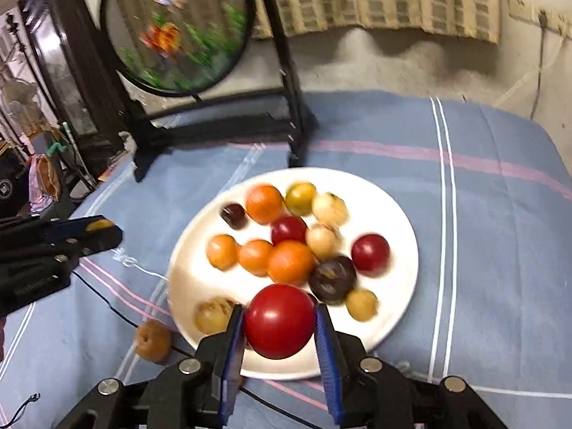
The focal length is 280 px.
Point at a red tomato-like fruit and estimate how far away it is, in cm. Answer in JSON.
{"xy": [279, 322], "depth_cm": 10.1}
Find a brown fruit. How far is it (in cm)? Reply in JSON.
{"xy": [153, 341], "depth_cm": 25.3}
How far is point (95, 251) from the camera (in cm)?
17.1
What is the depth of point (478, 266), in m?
0.231
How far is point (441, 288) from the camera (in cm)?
23.3
